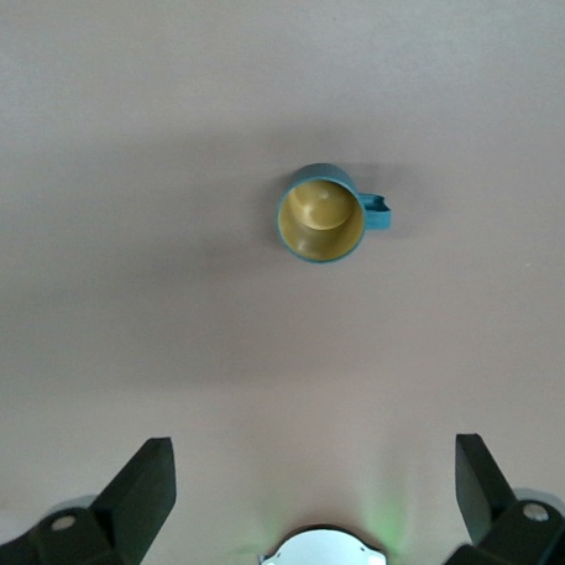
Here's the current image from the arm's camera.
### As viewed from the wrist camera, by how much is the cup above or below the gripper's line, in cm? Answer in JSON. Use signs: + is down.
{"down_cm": -7.3}

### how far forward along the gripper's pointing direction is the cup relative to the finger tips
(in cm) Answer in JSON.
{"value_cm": 36.2}

